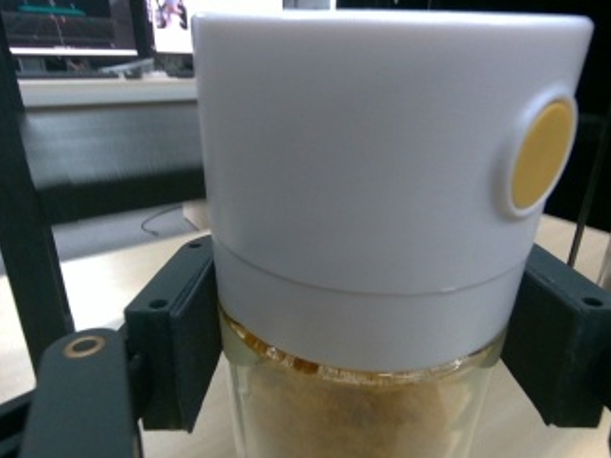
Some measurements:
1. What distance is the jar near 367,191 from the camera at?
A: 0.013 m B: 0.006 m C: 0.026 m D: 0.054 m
D
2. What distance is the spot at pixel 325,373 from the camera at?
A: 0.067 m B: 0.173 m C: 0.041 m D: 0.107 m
A
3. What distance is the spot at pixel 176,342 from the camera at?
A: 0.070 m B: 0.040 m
A
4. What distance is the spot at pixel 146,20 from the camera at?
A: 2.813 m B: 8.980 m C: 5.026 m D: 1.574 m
D
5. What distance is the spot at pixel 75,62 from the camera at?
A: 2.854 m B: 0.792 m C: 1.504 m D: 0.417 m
C
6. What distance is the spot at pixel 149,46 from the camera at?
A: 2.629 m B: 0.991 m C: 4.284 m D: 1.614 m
D
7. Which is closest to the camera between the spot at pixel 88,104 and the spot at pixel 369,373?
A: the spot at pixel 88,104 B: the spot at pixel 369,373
B
